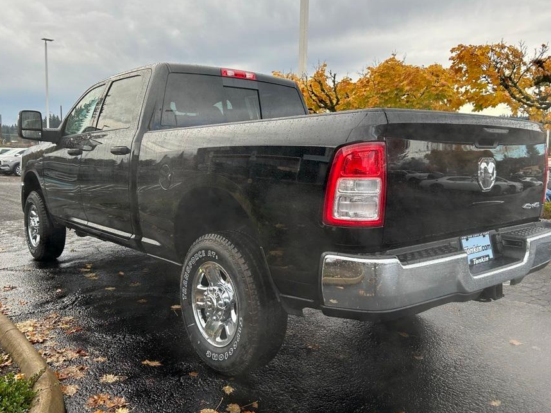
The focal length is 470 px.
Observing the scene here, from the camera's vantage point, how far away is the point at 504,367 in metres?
3.35

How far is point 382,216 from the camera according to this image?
233 cm

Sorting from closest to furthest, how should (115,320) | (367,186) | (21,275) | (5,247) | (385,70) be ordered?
(367,186)
(115,320)
(21,275)
(5,247)
(385,70)

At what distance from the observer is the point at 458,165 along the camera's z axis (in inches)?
105

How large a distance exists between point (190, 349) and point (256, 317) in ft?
3.26

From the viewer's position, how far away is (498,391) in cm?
301

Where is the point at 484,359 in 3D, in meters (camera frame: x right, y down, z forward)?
(1.50, 1.10, 3.47)

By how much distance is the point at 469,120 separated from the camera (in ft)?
8.87

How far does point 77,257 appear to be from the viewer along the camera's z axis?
6.23 meters

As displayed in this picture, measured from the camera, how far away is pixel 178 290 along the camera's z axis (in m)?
4.91

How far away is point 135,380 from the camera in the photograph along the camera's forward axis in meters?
3.00

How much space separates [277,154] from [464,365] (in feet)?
6.77

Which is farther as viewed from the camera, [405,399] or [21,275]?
[21,275]

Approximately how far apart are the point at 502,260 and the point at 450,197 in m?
0.65

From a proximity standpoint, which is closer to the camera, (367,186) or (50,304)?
(367,186)

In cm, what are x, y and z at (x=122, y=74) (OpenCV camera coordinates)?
(-146, -126, 440)

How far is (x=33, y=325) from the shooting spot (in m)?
3.82

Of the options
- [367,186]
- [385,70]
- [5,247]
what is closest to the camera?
[367,186]

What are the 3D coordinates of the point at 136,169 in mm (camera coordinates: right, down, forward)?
(-1119, -297, 3738)

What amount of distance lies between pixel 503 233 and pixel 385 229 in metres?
1.12

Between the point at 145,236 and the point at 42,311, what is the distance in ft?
4.22

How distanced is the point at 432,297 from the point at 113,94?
136 inches
